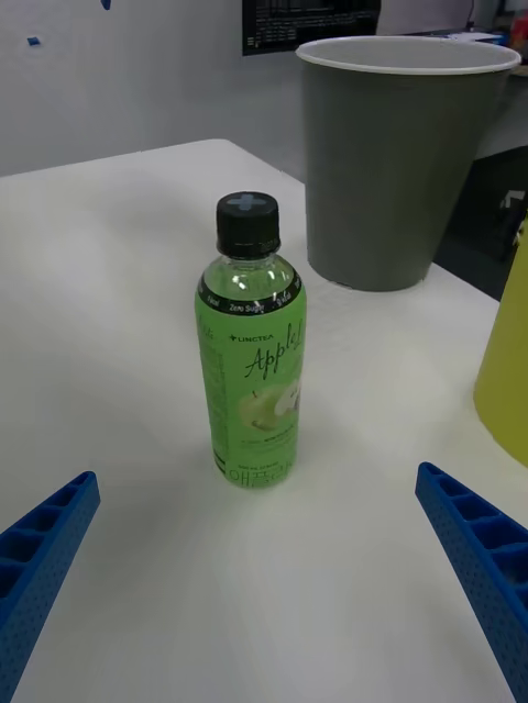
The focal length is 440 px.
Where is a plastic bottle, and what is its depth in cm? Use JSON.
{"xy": [250, 313], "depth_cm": 21.6}
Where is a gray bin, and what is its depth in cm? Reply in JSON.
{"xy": [387, 147], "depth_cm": 39.3}
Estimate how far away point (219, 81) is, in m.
1.698
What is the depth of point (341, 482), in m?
0.327
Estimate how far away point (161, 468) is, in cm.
33.4
